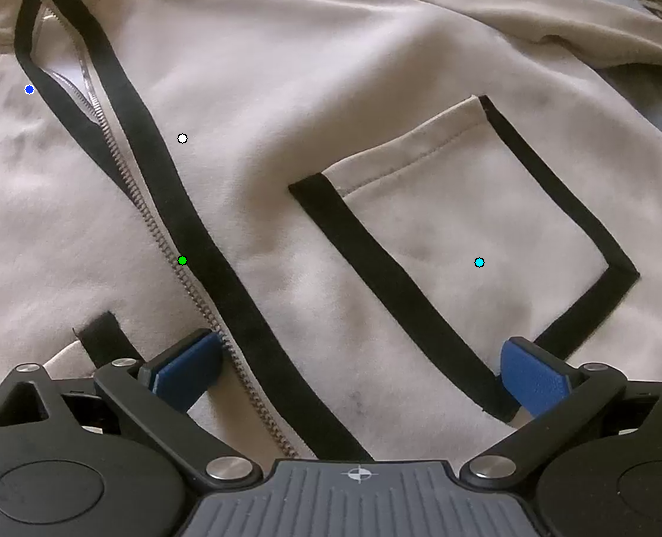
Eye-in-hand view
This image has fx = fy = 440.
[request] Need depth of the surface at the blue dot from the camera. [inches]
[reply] That's 7.3 inches.
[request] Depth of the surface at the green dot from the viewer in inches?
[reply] It's about 6.0 inches away.
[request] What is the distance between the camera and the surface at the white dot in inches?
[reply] Roughly 7.0 inches from the viewpoint.
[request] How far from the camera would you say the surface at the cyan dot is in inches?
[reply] Looks like 6.6 inches.
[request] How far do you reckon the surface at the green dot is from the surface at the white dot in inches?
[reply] It's about 2.3 inches.
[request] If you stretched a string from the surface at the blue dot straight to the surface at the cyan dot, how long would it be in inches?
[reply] 9.5 inches or so.
